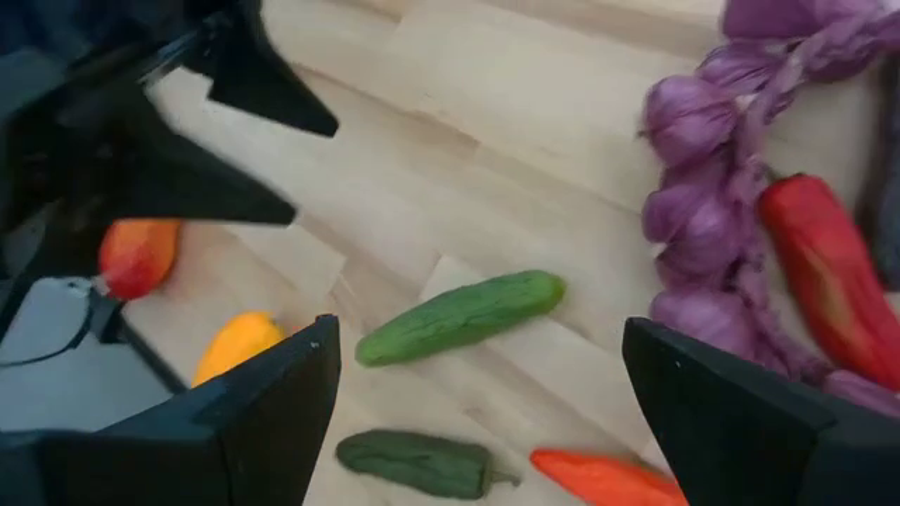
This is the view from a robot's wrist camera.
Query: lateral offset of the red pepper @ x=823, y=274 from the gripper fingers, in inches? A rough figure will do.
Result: Right by 7 in.
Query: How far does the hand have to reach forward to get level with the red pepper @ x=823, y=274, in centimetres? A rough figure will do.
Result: Approximately 13 cm.
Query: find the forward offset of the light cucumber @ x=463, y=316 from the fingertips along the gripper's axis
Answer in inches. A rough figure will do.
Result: Approximately 7 in.
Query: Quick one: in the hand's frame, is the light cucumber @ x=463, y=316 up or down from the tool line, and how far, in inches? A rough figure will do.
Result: Down by 4 in.
